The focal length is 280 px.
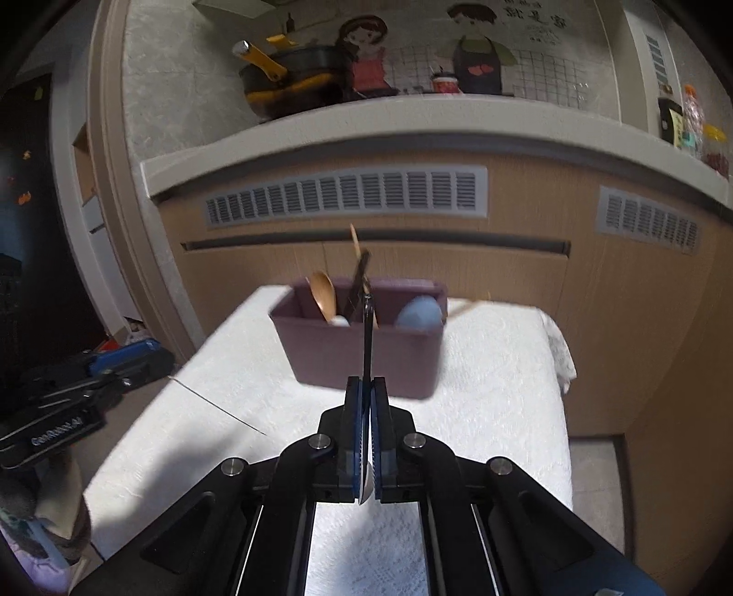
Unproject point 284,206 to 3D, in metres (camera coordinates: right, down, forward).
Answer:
(-0.151, -0.198, 0.492)

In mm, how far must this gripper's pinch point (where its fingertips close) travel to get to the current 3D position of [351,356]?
166

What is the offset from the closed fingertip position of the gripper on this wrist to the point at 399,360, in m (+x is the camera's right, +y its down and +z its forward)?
(0.034, 0.012, 0.151)

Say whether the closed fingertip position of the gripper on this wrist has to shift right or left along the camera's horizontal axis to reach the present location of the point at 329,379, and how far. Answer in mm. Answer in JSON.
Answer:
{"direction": "left", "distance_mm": 43}

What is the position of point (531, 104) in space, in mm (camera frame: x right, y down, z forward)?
(226, -280, 253)

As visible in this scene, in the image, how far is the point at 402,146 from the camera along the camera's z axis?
1.227ft

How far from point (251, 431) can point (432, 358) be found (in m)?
0.220

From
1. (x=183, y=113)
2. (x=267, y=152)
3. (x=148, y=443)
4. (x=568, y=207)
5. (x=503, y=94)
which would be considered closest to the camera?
(x=148, y=443)

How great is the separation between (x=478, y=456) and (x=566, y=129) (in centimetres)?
42.9

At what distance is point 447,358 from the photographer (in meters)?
0.362

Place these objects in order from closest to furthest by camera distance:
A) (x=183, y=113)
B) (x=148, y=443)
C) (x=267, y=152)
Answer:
1. (x=148, y=443)
2. (x=267, y=152)
3. (x=183, y=113)

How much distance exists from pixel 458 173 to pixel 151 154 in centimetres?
78.0

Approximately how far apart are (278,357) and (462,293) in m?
0.325

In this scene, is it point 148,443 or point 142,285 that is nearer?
point 148,443

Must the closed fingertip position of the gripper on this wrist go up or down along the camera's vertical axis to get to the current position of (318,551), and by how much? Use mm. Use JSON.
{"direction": "down", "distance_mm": 169}

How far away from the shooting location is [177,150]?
0.605 m

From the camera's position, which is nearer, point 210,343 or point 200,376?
point 200,376

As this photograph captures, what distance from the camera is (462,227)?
41.5 cm

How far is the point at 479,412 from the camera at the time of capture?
0.281 m

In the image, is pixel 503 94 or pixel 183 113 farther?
pixel 503 94

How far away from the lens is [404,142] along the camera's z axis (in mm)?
370

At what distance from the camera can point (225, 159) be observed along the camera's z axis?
1.446 ft

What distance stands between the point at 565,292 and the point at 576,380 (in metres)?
0.240

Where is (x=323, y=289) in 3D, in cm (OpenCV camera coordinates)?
(-4.9, -2.7, 33.6)

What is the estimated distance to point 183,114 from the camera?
572 mm

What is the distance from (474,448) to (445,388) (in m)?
0.089

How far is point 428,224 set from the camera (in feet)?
1.413
